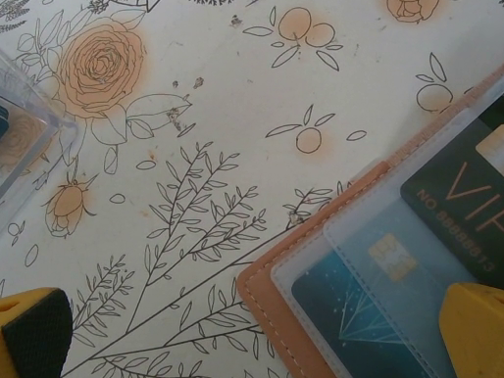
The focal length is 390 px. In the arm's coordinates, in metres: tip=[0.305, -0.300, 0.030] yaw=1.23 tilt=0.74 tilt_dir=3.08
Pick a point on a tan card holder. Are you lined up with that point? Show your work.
Tan card holder: at (271, 309)
Spot straight below the gripper: (272, 298)
Gap right in the picture ≈ -0.001 m
Gap up in the picture ≈ -0.003 m
Picture right, in the arm's axes = (cos(yaw), sin(yaw)) = (cos(1.23), sin(1.23)) = (0.334, 0.942)
Picture up, in the arm's axes = (-sin(yaw), cos(yaw)) = (-0.942, 0.334)
Move = gap right × picture right + gap up × picture up = -0.001 × (0.334, 0.942) + (-0.003) × (-0.942, 0.334) = (0.002, -0.002) m
Target = tip + move = (0.305, -0.300) + (0.002, -0.002) = (0.307, -0.302) m
Distance to move = √(0.002² + (-0.002)²) = 0.003 m
Lined up (within 0.02 m)? 0.003 < 0.02, so yes
